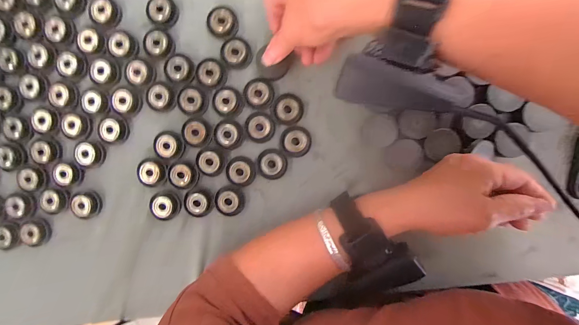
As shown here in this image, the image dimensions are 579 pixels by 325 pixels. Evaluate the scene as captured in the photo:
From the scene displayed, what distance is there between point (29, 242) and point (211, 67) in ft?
0.925

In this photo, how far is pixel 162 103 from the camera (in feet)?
0.913

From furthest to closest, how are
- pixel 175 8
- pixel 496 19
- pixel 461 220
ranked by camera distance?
1. pixel 175 8
2. pixel 461 220
3. pixel 496 19

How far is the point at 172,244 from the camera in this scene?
11.64 inches

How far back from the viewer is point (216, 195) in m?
0.285

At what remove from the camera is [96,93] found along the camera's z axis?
279mm

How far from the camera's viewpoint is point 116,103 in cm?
27.8

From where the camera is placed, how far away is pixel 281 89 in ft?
0.914

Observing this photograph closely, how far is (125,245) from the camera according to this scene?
297mm

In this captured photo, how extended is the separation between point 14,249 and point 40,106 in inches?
6.51

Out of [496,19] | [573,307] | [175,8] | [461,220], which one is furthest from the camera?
[573,307]

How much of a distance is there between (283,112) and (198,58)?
105 mm

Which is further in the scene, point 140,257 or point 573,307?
point 573,307

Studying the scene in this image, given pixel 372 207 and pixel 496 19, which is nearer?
pixel 496 19

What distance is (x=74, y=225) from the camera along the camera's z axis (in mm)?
294

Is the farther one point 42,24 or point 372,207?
point 42,24

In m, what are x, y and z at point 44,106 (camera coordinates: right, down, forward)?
(-0.271, -0.062, 0.286)

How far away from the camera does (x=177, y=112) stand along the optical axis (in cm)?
28.2

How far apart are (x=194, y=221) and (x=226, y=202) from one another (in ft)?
0.144

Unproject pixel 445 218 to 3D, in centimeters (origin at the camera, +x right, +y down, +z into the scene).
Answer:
(12.7, 4.6, 22.1)

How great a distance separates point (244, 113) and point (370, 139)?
13.3 cm

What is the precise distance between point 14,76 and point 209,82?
218 millimetres

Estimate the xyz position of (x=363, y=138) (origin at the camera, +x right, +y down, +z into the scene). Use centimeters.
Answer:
(7.6, -2.5, 27.8)
